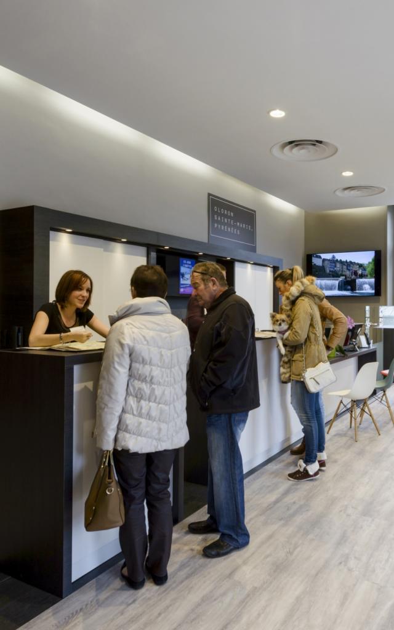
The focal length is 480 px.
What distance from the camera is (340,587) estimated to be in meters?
2.20

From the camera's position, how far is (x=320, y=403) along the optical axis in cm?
368

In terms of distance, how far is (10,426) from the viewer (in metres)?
2.27

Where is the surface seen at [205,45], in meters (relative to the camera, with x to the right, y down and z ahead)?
(0.06, -1.81, 3.20)

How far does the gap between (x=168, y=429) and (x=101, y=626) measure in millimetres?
808

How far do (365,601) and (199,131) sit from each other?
4.20 meters

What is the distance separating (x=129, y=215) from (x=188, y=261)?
0.94 m

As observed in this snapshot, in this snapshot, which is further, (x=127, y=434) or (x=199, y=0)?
(x=199, y=0)

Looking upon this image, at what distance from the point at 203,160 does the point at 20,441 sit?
14.5 ft

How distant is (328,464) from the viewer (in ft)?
12.9

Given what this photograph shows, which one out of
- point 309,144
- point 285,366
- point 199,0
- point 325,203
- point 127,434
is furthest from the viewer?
point 325,203

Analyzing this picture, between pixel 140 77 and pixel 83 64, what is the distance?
0.44 metres

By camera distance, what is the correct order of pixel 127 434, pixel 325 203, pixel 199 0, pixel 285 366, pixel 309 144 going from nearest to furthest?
pixel 127 434 < pixel 199 0 < pixel 285 366 < pixel 309 144 < pixel 325 203

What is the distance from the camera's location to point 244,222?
7.09m

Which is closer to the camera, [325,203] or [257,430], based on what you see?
[257,430]

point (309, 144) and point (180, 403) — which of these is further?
point (309, 144)

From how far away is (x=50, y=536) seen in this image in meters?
2.09

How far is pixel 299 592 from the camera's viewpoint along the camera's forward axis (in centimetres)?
215

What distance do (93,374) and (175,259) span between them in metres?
3.32

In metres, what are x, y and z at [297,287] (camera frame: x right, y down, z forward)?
(0.73, -0.20, 3.49)

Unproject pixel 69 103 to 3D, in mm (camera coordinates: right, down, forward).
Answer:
(-1151, -1910, 4293)

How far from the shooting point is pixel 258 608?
2039 mm

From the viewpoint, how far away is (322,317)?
171 inches
